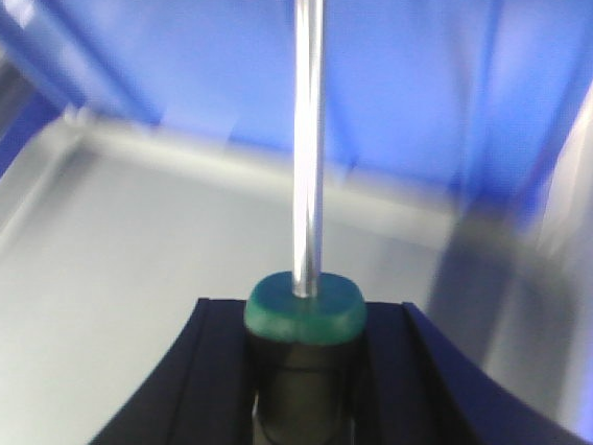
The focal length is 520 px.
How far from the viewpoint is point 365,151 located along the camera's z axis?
256 mm

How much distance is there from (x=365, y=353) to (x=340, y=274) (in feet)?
0.526

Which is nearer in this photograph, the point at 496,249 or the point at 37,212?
the point at 496,249

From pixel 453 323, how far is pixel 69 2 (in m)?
0.233

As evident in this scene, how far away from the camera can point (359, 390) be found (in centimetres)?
9.6

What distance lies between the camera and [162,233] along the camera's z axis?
30.3 cm

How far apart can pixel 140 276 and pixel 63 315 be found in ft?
0.165

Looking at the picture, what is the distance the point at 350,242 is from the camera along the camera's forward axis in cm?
26.4

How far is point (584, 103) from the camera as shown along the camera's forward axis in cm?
17.9

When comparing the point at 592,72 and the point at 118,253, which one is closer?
the point at 592,72

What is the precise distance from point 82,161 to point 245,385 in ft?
0.981

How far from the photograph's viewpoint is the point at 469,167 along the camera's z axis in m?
0.227

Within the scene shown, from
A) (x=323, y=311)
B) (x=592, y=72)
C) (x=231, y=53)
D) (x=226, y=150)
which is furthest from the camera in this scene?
(x=226, y=150)

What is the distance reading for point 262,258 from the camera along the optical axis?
276 mm

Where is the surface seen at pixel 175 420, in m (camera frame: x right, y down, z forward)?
(-0.017, 0.028, 0.076)

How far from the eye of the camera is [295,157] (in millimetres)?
103

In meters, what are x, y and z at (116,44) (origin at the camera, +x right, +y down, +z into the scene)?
(-0.091, -0.091, 0.263)

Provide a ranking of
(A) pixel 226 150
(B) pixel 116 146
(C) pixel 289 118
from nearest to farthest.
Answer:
(C) pixel 289 118 < (A) pixel 226 150 < (B) pixel 116 146

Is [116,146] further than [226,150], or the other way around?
[116,146]

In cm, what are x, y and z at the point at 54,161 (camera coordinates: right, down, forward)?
(-16.6, -4.2, 35.9)

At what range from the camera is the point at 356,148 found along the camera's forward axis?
0.842 feet

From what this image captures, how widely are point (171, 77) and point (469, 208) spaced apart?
0.540 feet

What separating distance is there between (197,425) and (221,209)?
226 millimetres
